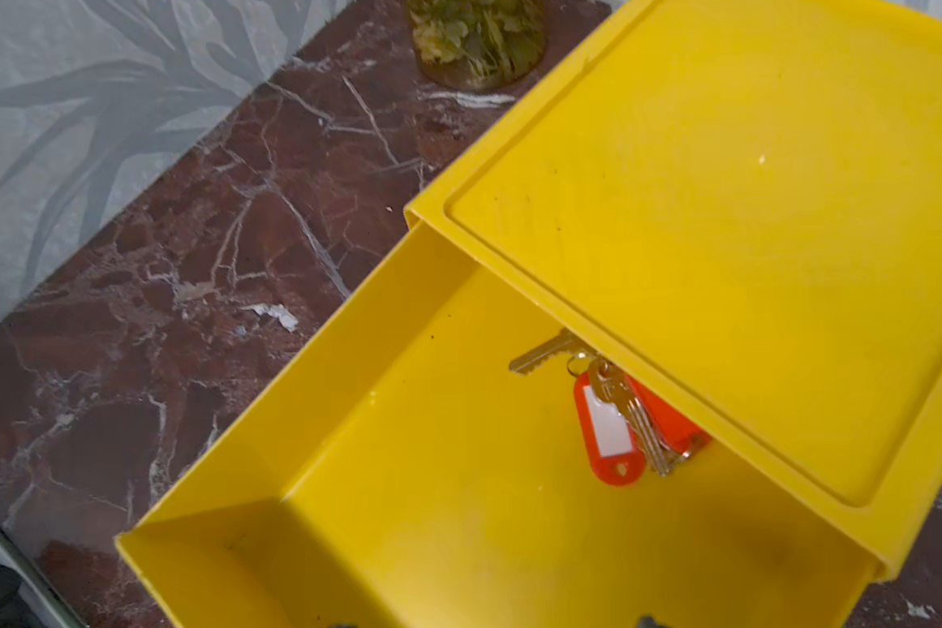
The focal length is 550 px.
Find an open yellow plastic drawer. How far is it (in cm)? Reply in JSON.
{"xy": [492, 564], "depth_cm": 22.3}
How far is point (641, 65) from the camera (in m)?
0.234
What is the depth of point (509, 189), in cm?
21.2
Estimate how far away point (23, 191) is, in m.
0.521
